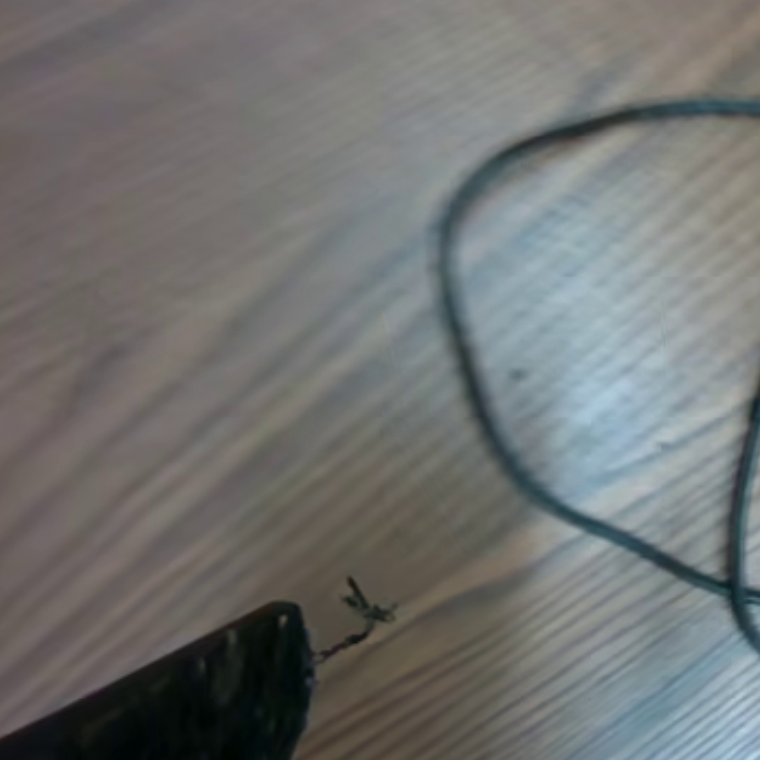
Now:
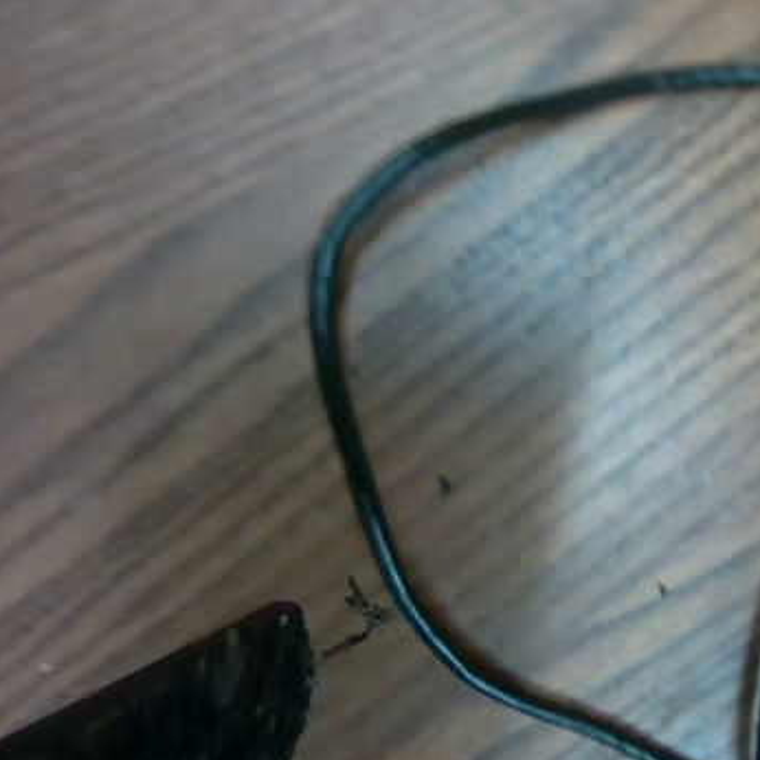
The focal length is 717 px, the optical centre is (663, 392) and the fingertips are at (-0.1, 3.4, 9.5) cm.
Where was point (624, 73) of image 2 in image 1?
[624, 108]
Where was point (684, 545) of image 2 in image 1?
[674, 416]
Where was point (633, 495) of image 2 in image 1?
[640, 382]
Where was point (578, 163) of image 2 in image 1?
[596, 167]
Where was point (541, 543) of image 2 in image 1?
[580, 412]
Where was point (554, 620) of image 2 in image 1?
[588, 465]
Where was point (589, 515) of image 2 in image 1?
[611, 394]
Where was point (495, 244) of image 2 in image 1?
[546, 221]
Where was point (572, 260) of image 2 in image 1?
[595, 229]
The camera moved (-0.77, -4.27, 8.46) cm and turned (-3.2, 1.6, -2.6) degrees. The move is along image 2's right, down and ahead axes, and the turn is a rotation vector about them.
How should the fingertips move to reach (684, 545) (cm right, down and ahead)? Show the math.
Same point in image 1: (674, 416)
Lens distortion: small
Without the rotation = (674, 416) rotated by (3.2, -1.6, 2.6) degrees = (654, 376)
Disparity in y = 376 - 545 = -169 px
Pixels from centre = 376 - 392 = -16 px
Depth = (focal length × move down - pixels from centre × move ahead) / disparity = (717 × (-4.27) - (-16) × 8.46) / (-169) = (-3061.59 - (-135.36)) / (-169) = -2926.23 / (-169) = 17.3 cm
Right of the camera = (x - centre x) × depth / focal length = (684 - 663) × 17.3 / 717 = 0.5 cm
Down from the camera = (y - centre y) × depth / focal length = (545 - 392) × 17.3 / 717 = 3.7 cm
Offset = (right, down, depth) - fingertips = (0.5, 3.7, 17.3) - (-0.1, 3.4, 9.5) = (0.6, 0.3, 7.8) cm
Would the fingertips close on that exact spot? no
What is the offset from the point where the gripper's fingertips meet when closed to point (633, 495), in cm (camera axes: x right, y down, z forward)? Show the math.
Same point in image 1: (640, 382)
Lens distortion: small
Without the rotation = (640, 382) rotated by (3.2, -1.6, 2.6) degrees = (621, 340)
Disparity in y = 340 - 495 = -155 px
Pixels from centre = 340 - 392 = -52 px
Depth = (focal length × move down - pixels from centre × move ahead) / disparity = (717 × (-4.27) - (-52) × 8.46) / (-155) = (-3061.59 - (-439.92)) / (-155) = -2621.67 / (-155) = 16.9 cm
Right of the camera = (x - centre x) × depth / focal length = (633 - 663) × 16.9 / 717 = -0.7 cm
Down from the camera = (y - centre y) × depth / focal length = (495 - 392) × 16.9 / 717 = 2.4 cm
Offset = (right, down, depth) - fingertips = (-0.7, 2.4, 16.9) - (-0.1, 3.4, 9.5) = (-0.6, -1.0, 7.4) cm
Would the fingertips close on that exact spot? no
